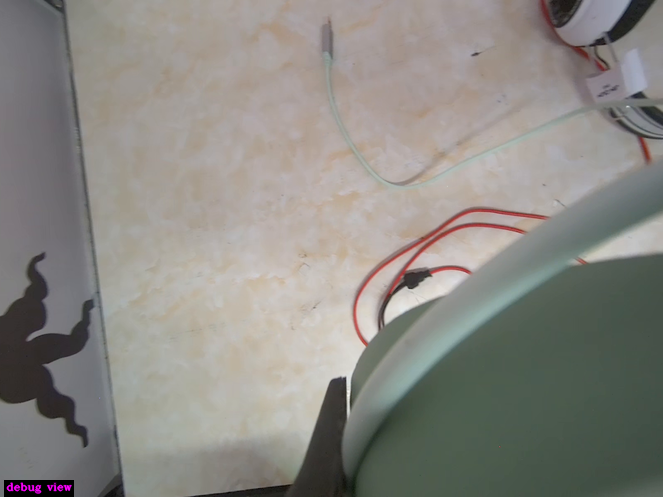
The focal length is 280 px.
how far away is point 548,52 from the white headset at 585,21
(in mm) 55 millimeters
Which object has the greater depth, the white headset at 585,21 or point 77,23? point 77,23
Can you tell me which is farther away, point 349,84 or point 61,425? point 61,425
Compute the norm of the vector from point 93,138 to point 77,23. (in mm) 168 millimeters
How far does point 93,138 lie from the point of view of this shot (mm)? 407 millimeters
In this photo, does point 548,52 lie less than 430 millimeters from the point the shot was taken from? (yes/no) yes
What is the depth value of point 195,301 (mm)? 370 millimeters
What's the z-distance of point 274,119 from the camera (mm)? 351 millimeters
